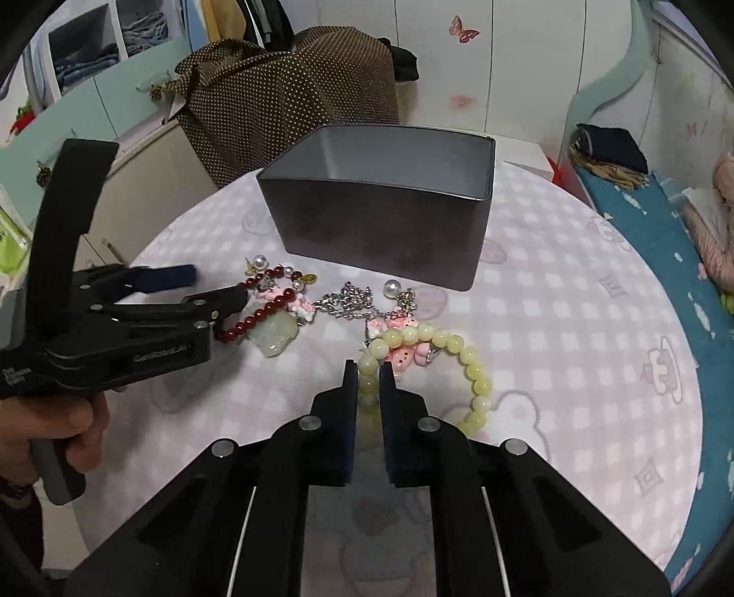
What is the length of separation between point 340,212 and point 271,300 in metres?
0.07

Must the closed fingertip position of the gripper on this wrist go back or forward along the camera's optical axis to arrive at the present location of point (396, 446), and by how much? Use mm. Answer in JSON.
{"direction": "back", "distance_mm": 59}

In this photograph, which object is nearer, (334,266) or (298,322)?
(298,322)

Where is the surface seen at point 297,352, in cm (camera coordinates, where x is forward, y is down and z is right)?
(16.0, 3.1, -4.1)

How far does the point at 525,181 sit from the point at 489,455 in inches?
10.89

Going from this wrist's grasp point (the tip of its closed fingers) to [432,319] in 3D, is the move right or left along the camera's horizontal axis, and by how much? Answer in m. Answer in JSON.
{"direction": "right", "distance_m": 0.037}

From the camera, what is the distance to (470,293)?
0.17 meters

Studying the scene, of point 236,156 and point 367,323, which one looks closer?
point 367,323

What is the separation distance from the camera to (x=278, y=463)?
0.06 metres

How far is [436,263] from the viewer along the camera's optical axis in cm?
16.2

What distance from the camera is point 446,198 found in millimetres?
125

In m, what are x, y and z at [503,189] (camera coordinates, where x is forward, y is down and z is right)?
(0.236, -0.105, 0.131)

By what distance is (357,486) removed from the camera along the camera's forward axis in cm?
11.2

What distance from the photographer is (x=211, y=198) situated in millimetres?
296

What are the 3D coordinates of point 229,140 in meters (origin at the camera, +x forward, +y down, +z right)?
(0.646, -0.450, -0.392)

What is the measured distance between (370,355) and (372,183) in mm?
88

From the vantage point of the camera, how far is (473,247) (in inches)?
5.66

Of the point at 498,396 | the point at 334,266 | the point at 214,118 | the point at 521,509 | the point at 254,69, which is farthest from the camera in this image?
the point at 214,118

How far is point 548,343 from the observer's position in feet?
0.47

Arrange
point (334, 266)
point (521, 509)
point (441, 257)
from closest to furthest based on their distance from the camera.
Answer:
point (521, 509) → point (441, 257) → point (334, 266)

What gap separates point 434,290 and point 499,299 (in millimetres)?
42

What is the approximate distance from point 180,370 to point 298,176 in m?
0.17

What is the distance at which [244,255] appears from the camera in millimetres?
220

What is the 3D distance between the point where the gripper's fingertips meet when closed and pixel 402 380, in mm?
23

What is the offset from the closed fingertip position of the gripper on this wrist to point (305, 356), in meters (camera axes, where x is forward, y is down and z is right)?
(0.029, -0.004, -0.037)

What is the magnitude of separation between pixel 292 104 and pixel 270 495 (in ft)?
2.17

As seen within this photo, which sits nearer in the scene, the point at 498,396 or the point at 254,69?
the point at 498,396
